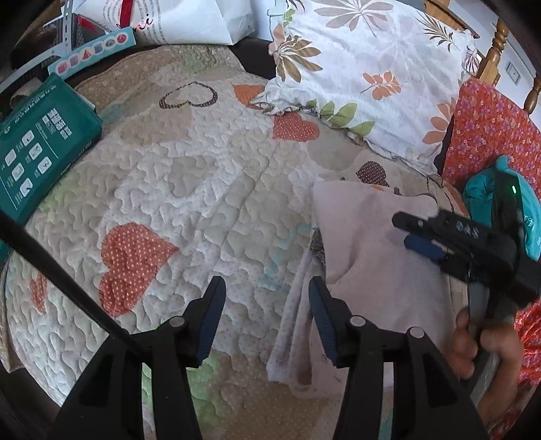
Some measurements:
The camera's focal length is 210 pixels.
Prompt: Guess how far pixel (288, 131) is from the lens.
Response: About 12.1 in

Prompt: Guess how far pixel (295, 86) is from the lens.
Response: About 12.4 in

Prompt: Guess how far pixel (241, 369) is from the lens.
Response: About 5.4 in

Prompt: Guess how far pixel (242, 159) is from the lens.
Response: About 10.0 in

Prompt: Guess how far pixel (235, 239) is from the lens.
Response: About 8.0 in

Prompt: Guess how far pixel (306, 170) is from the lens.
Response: About 10.9 in

